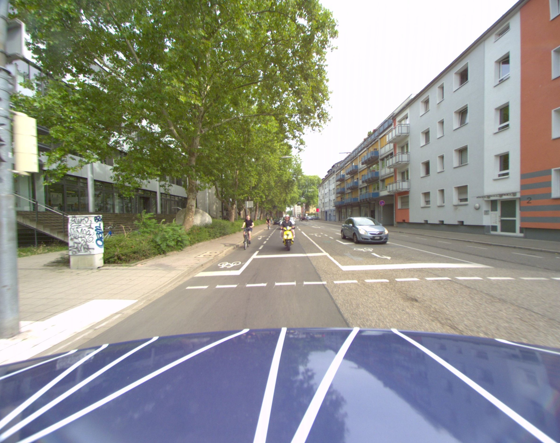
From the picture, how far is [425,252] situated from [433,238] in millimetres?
6899

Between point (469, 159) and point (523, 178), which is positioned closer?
point (523, 178)

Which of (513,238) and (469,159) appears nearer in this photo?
(513,238)

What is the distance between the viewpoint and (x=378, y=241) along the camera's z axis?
10500mm

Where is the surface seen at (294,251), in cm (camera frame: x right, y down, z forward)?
(71, 146, 1035)

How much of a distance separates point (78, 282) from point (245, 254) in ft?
18.9

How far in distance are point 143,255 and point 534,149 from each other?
60.2 ft

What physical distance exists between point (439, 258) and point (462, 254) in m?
1.89

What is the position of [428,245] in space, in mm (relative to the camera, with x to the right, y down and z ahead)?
(8030, 1287, 11296)

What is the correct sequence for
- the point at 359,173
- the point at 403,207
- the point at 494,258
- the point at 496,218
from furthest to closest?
1. the point at 359,173
2. the point at 403,207
3. the point at 496,218
4. the point at 494,258

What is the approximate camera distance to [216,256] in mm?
9382

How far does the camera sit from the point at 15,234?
11.0 m

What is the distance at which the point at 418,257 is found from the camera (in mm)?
8043

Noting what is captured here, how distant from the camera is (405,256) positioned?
8216mm

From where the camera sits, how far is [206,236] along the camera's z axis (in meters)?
13.1

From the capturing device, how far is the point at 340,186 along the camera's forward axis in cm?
4795

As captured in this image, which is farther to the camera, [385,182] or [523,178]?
[385,182]

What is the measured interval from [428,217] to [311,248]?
44.1 feet

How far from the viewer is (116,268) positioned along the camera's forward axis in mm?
7024

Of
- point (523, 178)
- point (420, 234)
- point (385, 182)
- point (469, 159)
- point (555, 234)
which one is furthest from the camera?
point (385, 182)

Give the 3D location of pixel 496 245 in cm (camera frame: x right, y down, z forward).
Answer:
(1084, 119, 1040)

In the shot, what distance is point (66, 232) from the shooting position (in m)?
6.42

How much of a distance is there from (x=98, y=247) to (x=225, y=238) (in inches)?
416
